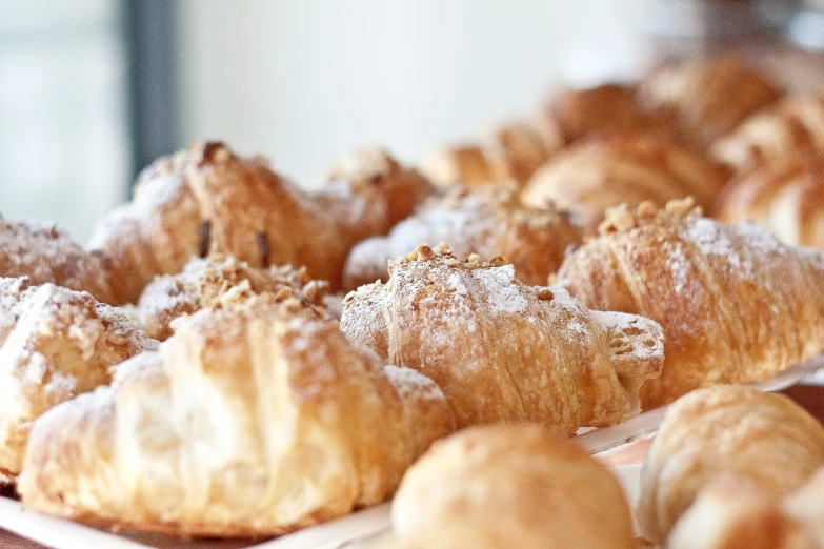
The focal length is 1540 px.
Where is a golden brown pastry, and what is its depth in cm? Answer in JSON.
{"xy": [236, 428], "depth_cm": 46.3}
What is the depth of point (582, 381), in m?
0.563
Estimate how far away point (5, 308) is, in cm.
54.1
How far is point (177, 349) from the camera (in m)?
0.481
